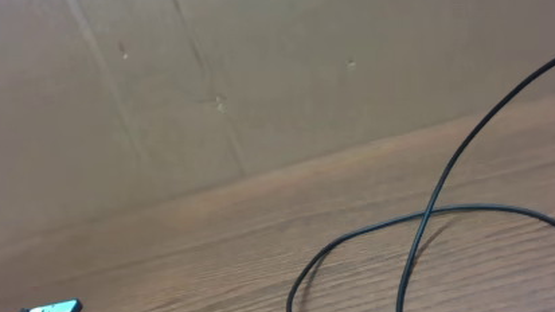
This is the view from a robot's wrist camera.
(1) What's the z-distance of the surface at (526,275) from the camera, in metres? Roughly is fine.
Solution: It's about 0.31 metres away.
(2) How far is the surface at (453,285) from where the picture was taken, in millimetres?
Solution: It's 330 millimetres away.
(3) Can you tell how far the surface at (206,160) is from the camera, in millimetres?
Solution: Depth: 652 millimetres.
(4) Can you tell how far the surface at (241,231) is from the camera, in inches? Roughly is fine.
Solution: It's 20 inches away.
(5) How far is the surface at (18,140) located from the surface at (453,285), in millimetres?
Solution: Around 651 millimetres.
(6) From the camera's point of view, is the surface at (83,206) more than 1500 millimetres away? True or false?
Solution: false
